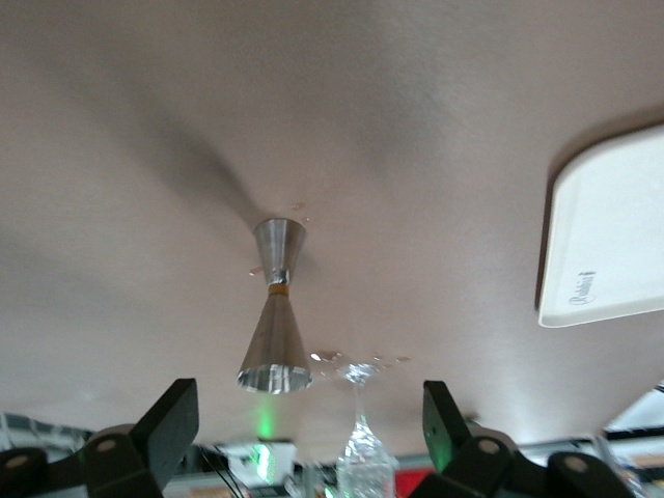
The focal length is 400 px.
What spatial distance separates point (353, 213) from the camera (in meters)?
0.296

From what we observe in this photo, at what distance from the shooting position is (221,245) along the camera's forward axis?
0.321 metres

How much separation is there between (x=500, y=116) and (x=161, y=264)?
0.279 m

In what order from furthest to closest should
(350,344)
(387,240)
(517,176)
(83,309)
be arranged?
(350,344) > (83,309) > (387,240) > (517,176)

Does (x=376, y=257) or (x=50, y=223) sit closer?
(x=50, y=223)

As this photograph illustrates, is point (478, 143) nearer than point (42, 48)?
No

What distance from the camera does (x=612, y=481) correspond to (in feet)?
0.302

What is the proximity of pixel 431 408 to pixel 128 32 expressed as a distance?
0.201 metres

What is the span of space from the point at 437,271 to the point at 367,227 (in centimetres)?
10.2

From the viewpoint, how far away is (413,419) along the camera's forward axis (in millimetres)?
1019

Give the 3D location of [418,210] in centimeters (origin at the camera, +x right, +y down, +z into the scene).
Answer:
(6.2, -3.2, 29.8)

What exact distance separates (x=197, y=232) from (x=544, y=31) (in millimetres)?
251

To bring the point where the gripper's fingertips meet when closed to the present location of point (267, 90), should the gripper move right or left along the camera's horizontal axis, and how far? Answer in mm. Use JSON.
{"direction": "left", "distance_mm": 25}

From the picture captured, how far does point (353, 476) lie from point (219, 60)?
0.531m

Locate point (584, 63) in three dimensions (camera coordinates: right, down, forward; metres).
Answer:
(0.128, -0.097, 0.204)

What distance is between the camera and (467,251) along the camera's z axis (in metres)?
0.351

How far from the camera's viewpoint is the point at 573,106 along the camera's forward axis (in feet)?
0.740

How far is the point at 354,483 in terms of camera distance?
21.03 inches

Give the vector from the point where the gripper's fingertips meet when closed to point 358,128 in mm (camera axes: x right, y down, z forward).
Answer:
(24, -134, 67)

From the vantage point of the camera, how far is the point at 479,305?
17.66 inches

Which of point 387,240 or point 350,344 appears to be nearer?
point 387,240

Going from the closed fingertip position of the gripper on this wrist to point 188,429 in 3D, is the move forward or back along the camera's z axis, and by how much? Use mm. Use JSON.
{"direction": "back", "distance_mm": 20}

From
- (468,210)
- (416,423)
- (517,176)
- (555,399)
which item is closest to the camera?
(517,176)

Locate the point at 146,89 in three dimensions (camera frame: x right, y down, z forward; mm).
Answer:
(-95, -83, 202)

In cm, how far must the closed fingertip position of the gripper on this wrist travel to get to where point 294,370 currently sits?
7.7

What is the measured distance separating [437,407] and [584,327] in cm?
49.4

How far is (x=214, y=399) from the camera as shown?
735 mm
